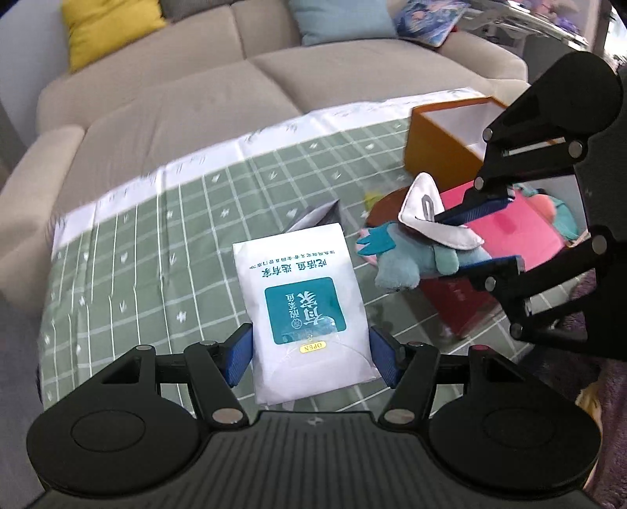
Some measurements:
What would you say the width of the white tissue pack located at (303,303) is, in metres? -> 0.055 metres
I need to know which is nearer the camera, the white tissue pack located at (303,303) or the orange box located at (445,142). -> the white tissue pack
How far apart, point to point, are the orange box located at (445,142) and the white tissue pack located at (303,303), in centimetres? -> 31.5 centimetres
